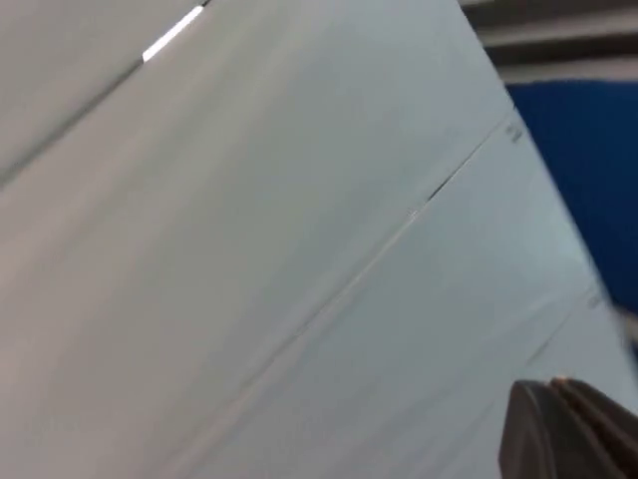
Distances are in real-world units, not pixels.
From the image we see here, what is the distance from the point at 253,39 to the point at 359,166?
0.214m

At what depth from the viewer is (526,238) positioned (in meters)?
1.007

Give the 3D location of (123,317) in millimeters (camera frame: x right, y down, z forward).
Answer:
(-230, 72, 721)

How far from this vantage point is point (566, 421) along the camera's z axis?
0.324 feet

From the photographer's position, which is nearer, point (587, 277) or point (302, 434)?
point (302, 434)

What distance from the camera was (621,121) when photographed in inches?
40.45

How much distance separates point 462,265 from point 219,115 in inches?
17.63

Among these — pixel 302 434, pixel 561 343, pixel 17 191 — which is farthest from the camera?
pixel 561 343

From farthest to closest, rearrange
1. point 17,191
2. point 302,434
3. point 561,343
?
point 561,343, point 302,434, point 17,191

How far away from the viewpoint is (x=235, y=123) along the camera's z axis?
2.416 ft

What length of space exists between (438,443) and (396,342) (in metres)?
0.205

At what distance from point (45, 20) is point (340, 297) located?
489mm

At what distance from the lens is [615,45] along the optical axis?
1091 mm

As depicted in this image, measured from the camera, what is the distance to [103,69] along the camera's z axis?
2.207 feet

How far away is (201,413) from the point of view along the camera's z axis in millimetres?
790

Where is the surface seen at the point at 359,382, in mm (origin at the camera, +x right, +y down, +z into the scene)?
(61, 185, 895)

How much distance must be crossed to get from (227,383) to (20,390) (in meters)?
0.242

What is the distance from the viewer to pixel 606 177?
3.590 ft

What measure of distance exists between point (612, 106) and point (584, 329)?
396 mm

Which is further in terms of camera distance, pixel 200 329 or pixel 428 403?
pixel 428 403

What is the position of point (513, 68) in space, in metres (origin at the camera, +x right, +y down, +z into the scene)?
(0.425, -0.409, 1.328)

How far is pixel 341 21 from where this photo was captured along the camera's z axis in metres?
0.774
